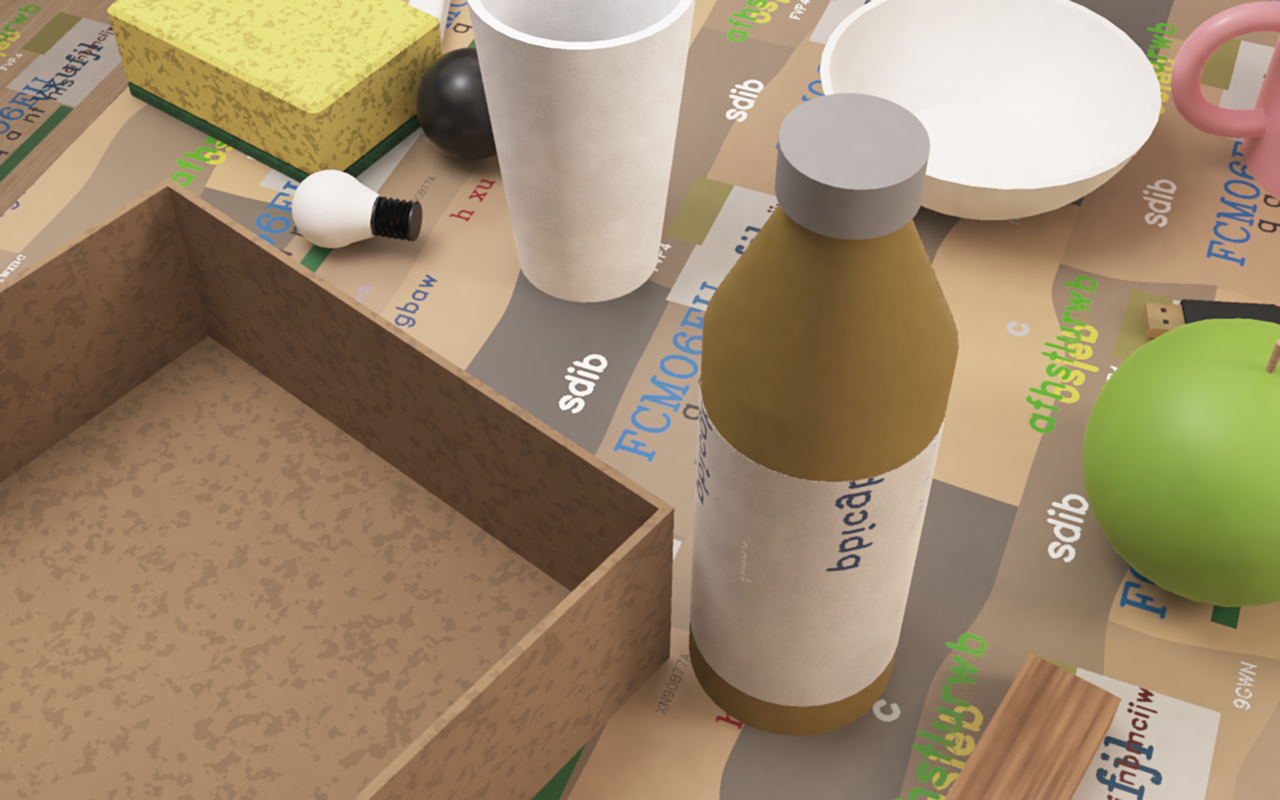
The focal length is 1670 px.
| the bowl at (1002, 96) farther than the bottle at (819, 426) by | 10 in |
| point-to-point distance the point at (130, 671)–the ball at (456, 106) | 9 in |
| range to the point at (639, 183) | 20 in |
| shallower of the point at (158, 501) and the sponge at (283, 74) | The point at (158, 501) |
